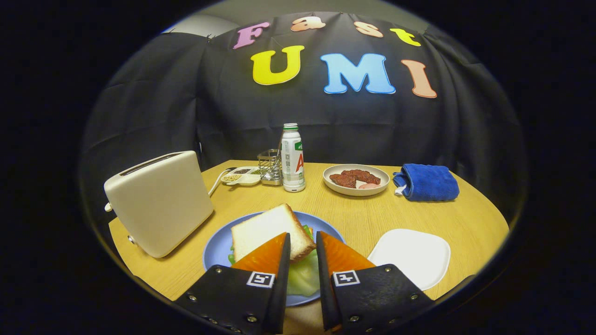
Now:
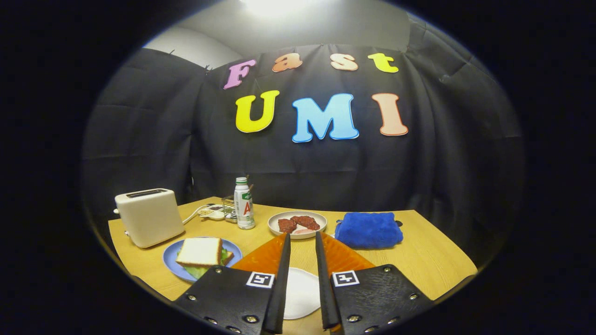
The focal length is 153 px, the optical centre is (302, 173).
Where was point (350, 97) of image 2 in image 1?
[382, 57]
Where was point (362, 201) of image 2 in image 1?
[398, 157]
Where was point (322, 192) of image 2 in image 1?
[361, 147]
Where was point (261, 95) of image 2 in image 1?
[283, 49]
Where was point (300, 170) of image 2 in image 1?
[336, 123]
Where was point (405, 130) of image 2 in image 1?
[434, 94]
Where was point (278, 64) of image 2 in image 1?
[297, 25]
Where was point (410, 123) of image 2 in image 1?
[437, 89]
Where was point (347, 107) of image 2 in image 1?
[381, 65]
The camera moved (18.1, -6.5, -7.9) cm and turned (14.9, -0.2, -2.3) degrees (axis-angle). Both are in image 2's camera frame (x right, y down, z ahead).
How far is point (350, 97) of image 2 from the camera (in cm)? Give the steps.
In image 1: (382, 57)
Lens distortion: too large to triangulate
Estimated depth ≈ 71.7 cm
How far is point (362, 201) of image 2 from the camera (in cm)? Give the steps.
In image 1: (398, 157)
Lens distortion: too large to triangulate
Estimated depth ≈ 73.5 cm
